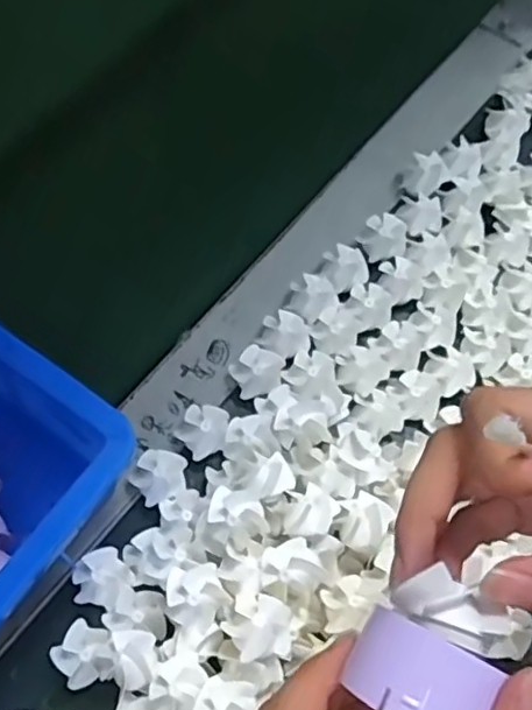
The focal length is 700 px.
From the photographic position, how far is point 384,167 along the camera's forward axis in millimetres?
546

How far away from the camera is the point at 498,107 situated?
21.81 inches

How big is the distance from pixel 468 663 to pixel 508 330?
0.308m

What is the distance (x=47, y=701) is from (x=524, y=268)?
0.403 m

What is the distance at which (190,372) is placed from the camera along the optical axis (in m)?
0.453

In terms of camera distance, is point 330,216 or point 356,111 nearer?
point 330,216

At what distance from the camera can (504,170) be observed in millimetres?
526

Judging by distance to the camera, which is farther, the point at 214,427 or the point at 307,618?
the point at 214,427

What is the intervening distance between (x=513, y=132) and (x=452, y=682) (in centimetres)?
44.7

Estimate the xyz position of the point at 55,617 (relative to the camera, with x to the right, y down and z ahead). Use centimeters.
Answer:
(-11.7, 14.5, 36.7)

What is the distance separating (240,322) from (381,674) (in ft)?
0.998

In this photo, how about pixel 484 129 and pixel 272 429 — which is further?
pixel 484 129

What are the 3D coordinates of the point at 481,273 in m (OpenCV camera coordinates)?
(0.142, -0.052, 0.478)

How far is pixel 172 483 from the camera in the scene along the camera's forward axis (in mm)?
400

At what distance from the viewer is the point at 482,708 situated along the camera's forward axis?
0.185m

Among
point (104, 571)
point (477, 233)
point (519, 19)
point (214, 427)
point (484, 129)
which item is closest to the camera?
point (104, 571)

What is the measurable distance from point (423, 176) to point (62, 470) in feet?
1.047

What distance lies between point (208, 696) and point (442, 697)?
0.169 m

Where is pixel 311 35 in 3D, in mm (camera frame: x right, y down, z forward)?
(51, -370, 860)

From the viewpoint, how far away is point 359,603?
0.351m

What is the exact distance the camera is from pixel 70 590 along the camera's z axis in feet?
1.225

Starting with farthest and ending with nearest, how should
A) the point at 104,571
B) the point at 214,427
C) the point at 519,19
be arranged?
the point at 519,19 > the point at 214,427 > the point at 104,571

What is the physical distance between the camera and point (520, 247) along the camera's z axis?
1.612 feet
